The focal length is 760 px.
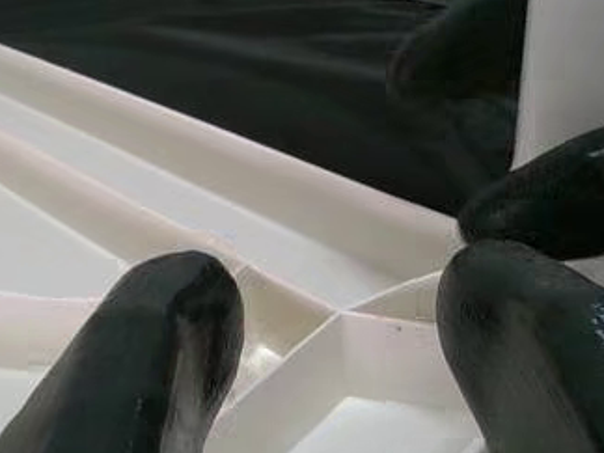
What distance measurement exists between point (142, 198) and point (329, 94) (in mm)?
110

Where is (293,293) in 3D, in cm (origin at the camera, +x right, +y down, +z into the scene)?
(-0.2, 1.6, 18.6)

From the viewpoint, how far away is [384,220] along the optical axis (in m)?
0.207

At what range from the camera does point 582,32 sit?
0.140 m

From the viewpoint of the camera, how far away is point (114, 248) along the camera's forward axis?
23.4 centimetres

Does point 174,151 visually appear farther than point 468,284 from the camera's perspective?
Yes

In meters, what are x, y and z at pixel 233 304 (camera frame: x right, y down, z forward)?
(-0.009, 0.010, 0.098)

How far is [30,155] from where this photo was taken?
0.266 m

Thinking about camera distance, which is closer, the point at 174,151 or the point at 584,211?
the point at 584,211

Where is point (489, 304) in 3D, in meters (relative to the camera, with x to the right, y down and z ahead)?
(0.021, 0.009, 0.085)

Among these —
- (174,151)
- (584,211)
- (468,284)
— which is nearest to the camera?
(468,284)

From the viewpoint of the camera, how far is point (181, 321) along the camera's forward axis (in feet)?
0.256

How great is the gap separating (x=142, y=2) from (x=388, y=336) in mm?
369

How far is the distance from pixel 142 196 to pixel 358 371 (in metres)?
0.126

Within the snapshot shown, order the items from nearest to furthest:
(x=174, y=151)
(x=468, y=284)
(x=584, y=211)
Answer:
(x=468, y=284) < (x=584, y=211) < (x=174, y=151)

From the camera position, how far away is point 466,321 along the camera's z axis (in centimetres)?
9.3

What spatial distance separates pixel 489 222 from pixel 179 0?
0.368 m

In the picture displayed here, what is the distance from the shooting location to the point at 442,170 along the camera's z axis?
0.875ft

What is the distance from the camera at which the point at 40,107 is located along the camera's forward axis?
325 millimetres

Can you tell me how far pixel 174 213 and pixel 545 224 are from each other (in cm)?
14.2

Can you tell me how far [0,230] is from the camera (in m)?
0.252
